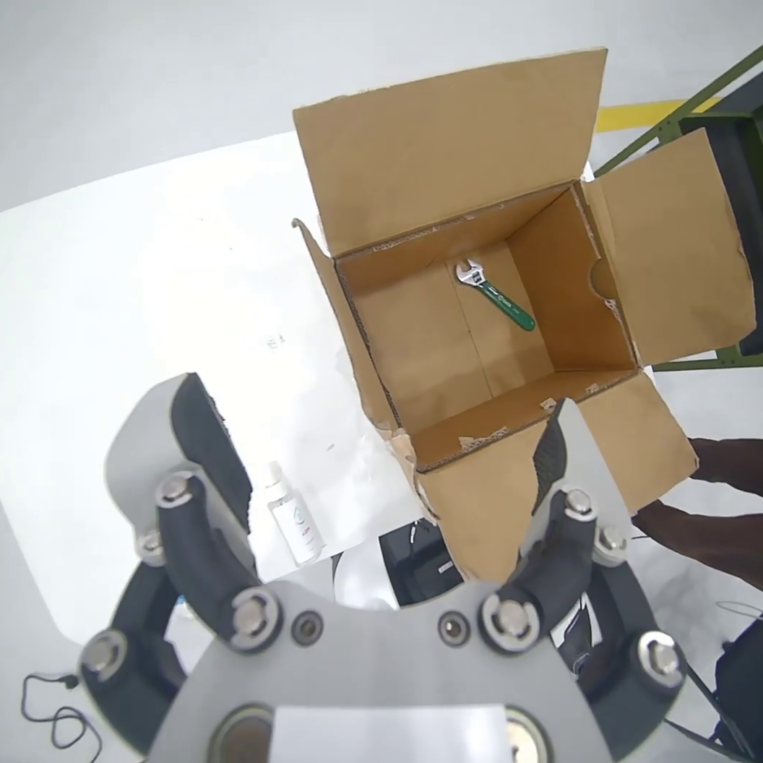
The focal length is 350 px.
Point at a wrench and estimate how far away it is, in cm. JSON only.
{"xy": [493, 293], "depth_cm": 52.1}
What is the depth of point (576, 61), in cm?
29.5
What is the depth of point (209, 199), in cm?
46.4
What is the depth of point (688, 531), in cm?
86.7
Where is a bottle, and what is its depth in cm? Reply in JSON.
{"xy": [292, 514], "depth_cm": 45.5}
